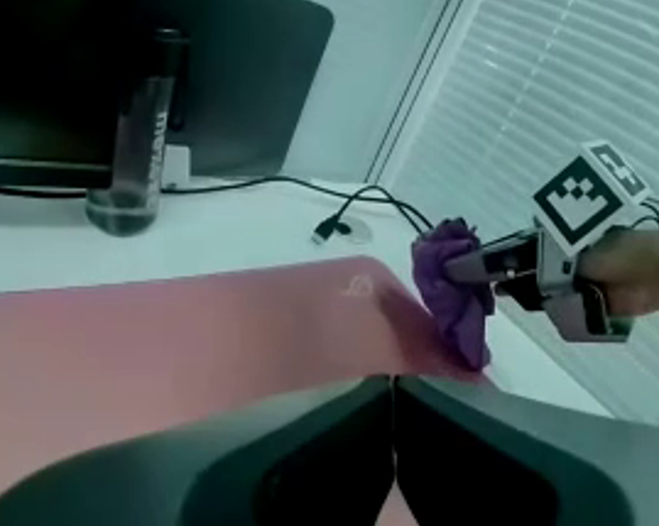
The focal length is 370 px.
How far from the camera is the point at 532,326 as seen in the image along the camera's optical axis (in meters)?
0.500

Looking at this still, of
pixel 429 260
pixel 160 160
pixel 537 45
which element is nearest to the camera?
pixel 160 160

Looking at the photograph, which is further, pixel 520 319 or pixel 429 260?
pixel 520 319

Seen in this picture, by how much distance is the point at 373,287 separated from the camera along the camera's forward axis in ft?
1.403

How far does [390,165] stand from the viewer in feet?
2.159

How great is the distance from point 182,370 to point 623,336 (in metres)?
0.349

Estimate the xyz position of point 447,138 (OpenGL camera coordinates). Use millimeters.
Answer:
(197, 210, -576)

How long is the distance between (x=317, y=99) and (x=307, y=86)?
0.285ft

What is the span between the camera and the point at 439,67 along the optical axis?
54.3 cm

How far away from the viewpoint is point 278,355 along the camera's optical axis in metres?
0.314

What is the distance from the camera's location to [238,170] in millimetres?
475

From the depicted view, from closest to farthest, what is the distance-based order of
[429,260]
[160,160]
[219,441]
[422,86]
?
[219,441] < [160,160] < [429,260] < [422,86]

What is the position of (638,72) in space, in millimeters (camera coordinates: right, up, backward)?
(381, 228, -319)

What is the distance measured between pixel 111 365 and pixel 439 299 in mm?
296

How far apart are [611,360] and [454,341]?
0.249 metres

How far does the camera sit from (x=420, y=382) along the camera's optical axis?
0.103m

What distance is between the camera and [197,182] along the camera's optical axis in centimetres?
45.3

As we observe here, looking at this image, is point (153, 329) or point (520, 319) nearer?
point (153, 329)

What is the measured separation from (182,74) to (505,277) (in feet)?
1.119

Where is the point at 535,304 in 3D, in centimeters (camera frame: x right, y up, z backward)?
(20.5, -4.8, -33.9)

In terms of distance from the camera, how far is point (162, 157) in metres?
0.329

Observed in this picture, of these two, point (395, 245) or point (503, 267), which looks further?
point (395, 245)

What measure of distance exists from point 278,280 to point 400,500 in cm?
23.0
